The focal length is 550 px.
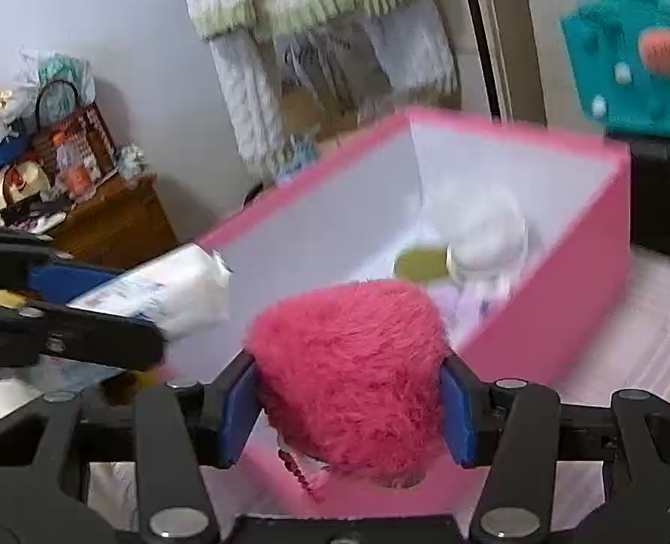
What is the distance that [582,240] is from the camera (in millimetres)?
294

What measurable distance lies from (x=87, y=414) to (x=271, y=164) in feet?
3.894

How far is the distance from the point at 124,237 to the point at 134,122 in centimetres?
45.1

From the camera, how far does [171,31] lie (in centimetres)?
151.3

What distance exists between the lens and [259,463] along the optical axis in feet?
0.687

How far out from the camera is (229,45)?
1.086m

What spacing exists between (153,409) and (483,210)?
0.331m

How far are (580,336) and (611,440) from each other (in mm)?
277

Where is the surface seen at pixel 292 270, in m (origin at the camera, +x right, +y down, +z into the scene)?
(-0.033, -0.001, 0.431)

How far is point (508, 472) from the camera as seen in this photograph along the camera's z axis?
2.78 inches

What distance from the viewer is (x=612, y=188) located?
12.12 inches

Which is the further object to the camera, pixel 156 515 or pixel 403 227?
pixel 403 227

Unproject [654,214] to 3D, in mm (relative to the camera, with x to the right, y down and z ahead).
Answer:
(515, -86, 797)

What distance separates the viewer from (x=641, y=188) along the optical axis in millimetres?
794

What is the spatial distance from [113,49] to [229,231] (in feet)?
4.407

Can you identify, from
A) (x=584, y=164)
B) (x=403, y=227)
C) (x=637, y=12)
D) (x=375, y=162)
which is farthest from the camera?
(x=637, y=12)

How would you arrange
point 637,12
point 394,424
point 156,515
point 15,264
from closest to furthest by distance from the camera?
point 156,515 < point 394,424 < point 15,264 < point 637,12

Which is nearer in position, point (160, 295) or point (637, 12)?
point (160, 295)

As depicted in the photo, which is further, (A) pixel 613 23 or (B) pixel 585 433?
(A) pixel 613 23

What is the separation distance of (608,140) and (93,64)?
52.95 inches

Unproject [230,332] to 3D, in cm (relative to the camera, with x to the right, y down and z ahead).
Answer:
(-7.7, 4.5, 40.7)

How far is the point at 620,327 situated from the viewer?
34.6 cm

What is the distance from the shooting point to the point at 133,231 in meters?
1.309
